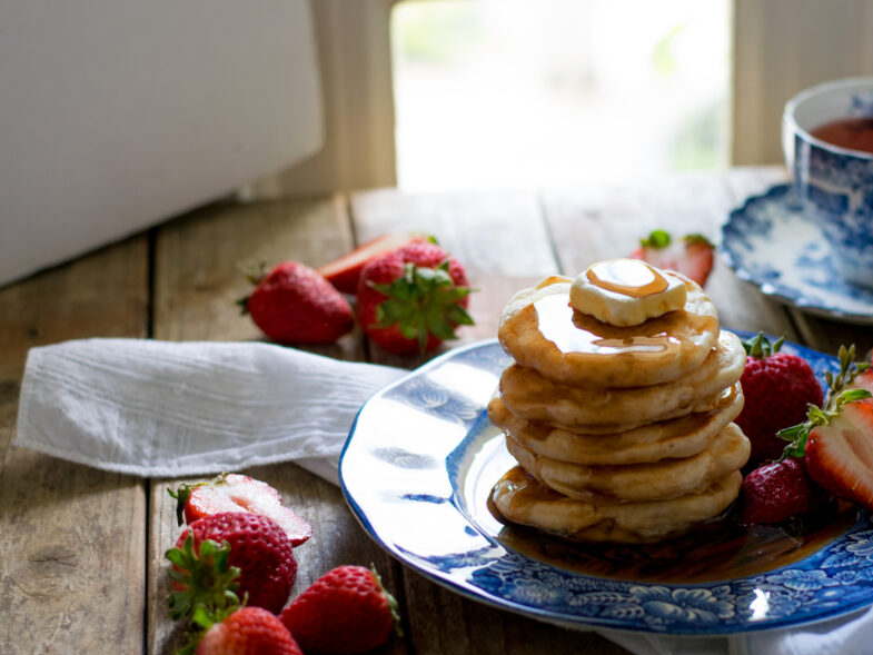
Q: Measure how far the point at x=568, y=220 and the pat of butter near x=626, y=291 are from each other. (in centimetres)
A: 31.2 cm
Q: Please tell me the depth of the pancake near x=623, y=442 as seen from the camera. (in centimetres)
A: 63.9 cm
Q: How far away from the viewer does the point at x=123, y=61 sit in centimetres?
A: 87.5 cm
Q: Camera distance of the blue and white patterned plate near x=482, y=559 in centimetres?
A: 63.3 cm
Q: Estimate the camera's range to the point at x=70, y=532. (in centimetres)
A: 69.8 cm
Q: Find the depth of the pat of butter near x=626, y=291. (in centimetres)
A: 64.5 cm
